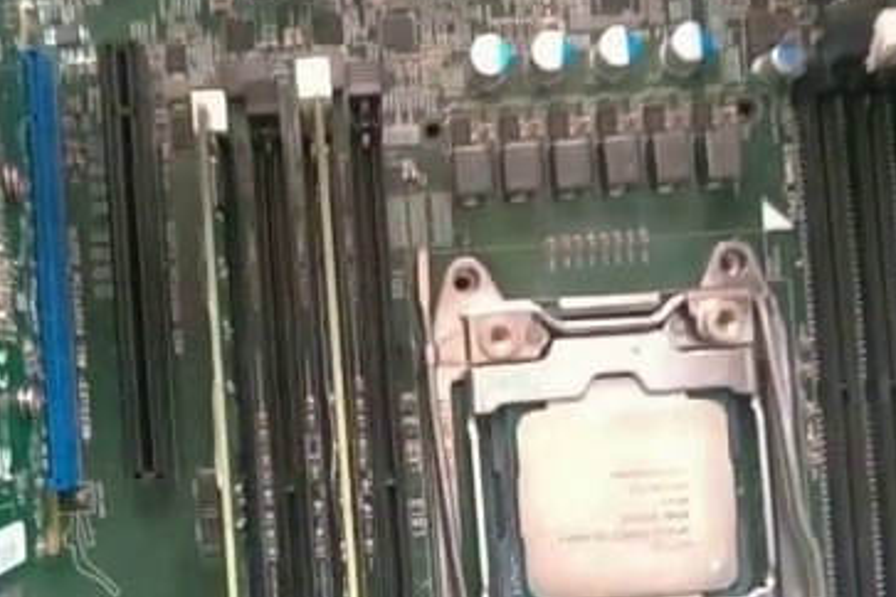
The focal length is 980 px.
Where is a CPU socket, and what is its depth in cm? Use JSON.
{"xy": [625, 546], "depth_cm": 19.7}
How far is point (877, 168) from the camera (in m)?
0.202
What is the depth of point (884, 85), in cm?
19.9
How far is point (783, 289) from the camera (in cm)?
20.5
